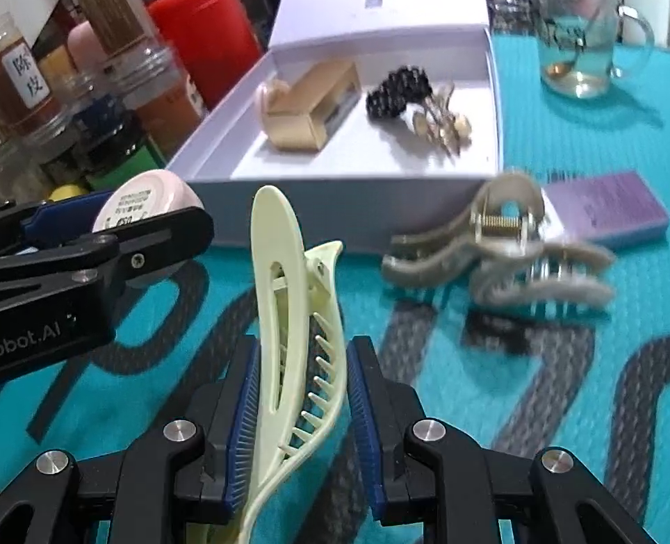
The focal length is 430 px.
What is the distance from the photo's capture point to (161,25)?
13.74 inches

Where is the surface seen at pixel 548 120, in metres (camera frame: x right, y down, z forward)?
(0.178, -0.120, 0.305)

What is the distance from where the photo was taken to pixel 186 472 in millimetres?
70

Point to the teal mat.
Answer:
[661, 386]

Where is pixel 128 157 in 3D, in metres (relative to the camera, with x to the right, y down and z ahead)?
(-0.174, -0.095, 0.323)

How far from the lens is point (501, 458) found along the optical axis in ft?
0.247

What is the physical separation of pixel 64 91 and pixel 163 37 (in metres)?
0.117

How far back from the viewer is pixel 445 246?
8.66 inches

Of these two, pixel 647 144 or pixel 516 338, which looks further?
pixel 647 144

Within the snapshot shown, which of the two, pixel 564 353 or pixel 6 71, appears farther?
pixel 6 71

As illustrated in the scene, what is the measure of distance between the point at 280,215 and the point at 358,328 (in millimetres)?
117

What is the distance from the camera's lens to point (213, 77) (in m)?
0.397

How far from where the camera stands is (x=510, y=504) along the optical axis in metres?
0.067

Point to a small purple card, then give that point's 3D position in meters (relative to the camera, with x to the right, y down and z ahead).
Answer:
(612, 209), at (0.165, -0.033, 0.212)

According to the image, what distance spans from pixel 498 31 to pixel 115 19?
446 mm

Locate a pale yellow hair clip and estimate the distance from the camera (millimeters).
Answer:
[296,351], 108 millimeters

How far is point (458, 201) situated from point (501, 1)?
0.511 meters

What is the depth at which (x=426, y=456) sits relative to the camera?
0.074 meters

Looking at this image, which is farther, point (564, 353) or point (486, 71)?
point (486, 71)

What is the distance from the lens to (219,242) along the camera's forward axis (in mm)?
295
